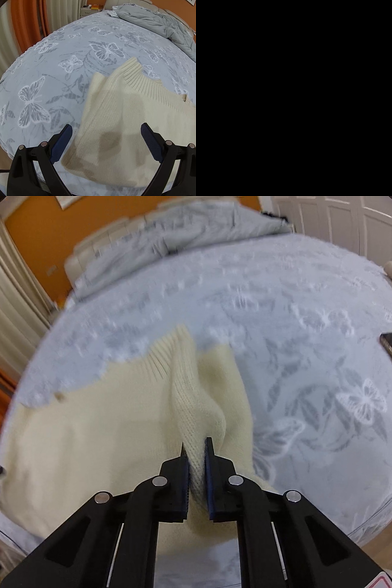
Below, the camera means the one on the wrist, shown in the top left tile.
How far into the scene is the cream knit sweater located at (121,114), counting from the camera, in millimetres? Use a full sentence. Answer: Relative to the camera, the cream knit sweater located at (121,114) sits at a depth of 155 millimetres.
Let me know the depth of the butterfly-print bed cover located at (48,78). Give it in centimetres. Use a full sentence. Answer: In this image, the depth of the butterfly-print bed cover located at (48,78) is roughly 22.1 centimetres.
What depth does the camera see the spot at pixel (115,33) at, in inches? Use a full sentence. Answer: The camera sees the spot at pixel (115,33) at a depth of 16.5 inches.
